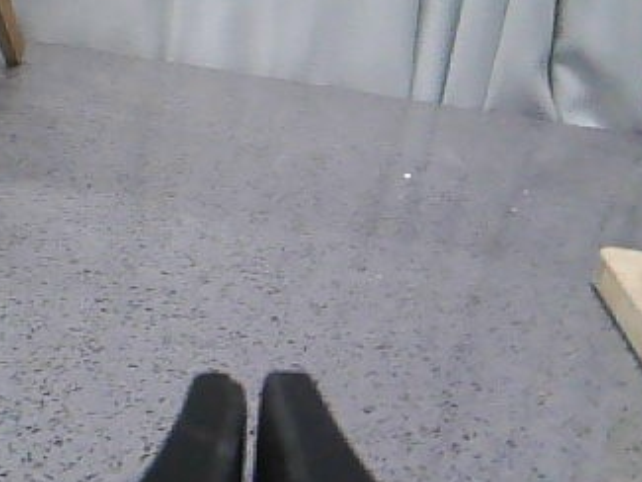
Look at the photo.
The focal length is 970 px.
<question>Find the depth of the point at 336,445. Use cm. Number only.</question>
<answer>9.5</answer>
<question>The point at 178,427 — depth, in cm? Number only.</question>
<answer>9.9</answer>
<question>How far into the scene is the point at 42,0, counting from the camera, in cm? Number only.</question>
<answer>72.8</answer>
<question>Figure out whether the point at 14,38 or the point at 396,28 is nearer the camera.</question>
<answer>point at 14,38</answer>
